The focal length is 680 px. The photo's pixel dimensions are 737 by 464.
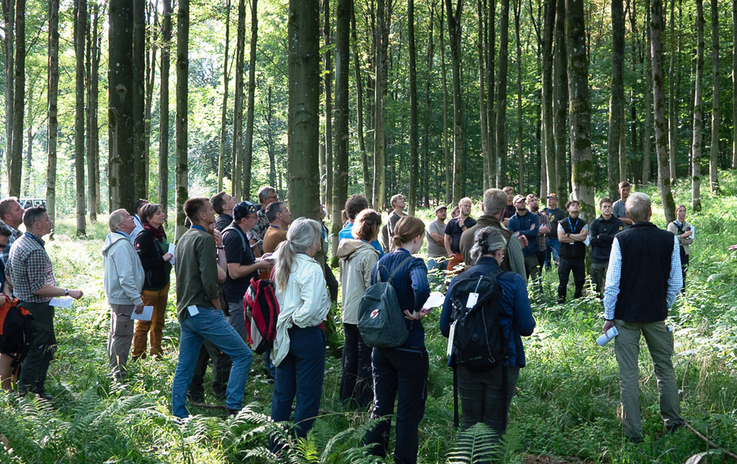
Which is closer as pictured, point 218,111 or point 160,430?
point 160,430

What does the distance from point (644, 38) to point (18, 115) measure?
96.0 feet

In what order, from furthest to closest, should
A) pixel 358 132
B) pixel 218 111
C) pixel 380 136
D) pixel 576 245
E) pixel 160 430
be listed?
pixel 218 111 > pixel 358 132 > pixel 380 136 > pixel 576 245 > pixel 160 430

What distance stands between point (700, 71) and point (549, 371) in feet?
61.3

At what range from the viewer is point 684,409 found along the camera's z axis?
266 inches

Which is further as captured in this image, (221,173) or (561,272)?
(221,173)

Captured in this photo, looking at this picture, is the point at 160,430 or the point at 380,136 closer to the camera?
the point at 160,430

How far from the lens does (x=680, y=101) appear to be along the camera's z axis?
3550 cm

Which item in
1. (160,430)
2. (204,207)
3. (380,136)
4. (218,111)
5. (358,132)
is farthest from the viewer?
(218,111)

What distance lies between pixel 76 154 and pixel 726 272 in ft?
61.0

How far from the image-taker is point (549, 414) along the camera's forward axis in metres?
6.85

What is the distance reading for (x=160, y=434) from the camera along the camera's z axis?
565 centimetres

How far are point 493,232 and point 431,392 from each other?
10.9 ft

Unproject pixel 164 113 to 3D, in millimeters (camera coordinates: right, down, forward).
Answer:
(-6314, -3647, 20638)

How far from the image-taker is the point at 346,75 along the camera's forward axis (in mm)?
13077

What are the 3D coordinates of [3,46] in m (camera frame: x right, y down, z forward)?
(-17.49, -8.89, 31.54)

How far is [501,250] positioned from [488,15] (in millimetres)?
20580

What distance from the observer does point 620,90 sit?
16227 mm

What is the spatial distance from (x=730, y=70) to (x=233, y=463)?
134ft

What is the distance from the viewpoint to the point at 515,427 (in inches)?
190

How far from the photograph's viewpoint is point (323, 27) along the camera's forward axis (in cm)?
2230

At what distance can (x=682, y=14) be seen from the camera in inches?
1263

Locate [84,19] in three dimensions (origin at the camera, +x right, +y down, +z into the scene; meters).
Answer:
(-9.36, -6.99, 21.87)
